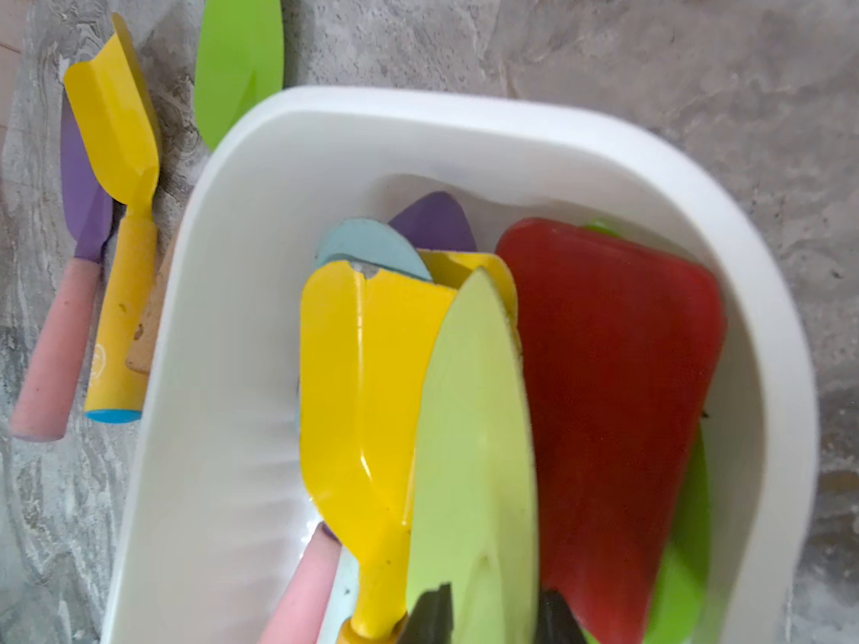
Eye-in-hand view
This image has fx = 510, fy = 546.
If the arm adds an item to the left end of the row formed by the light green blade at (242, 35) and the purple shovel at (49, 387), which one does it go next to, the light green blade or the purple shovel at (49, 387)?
the purple shovel
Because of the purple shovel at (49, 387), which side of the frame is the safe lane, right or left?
right
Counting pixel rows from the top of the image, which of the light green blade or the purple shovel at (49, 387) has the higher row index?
the purple shovel
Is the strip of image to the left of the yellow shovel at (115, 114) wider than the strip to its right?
no
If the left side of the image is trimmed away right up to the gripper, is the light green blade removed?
yes
